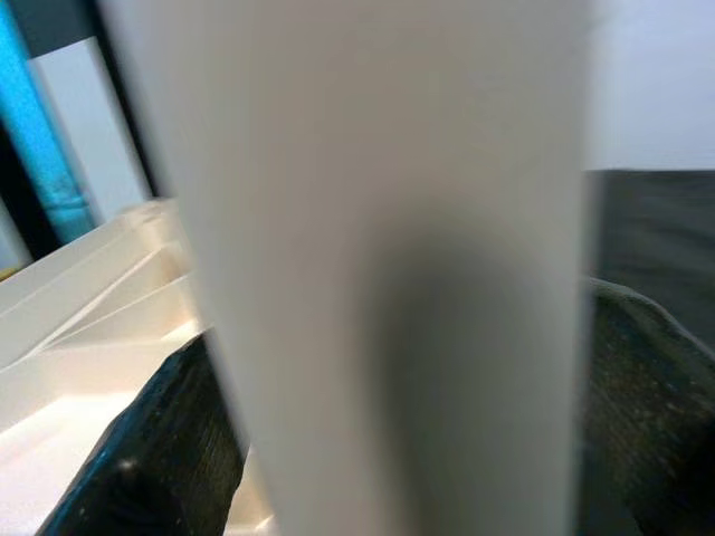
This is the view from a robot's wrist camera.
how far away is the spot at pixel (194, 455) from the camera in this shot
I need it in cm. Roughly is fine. around 6 cm
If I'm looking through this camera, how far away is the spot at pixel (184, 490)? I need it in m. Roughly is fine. around 0.06 m
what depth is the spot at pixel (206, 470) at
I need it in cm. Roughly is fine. around 6 cm
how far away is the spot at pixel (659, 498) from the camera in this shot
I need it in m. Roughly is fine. around 0.06 m
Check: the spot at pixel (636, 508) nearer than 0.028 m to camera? nope
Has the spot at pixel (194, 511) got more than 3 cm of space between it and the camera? yep
